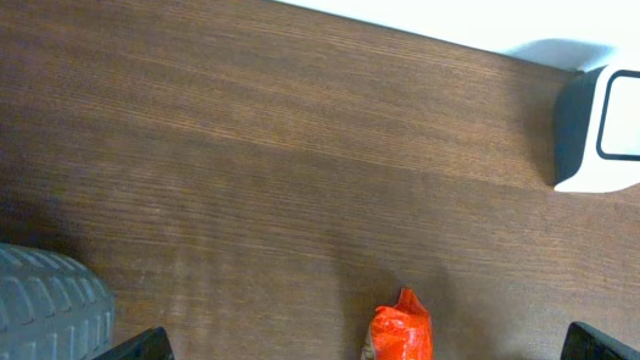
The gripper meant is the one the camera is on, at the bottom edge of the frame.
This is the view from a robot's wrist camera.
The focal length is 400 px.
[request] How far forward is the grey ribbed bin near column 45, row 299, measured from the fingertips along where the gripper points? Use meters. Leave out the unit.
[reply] 0.113
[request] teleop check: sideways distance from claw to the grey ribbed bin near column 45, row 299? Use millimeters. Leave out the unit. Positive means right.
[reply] -192
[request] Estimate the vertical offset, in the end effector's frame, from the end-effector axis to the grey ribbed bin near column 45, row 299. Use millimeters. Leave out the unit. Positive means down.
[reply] 79
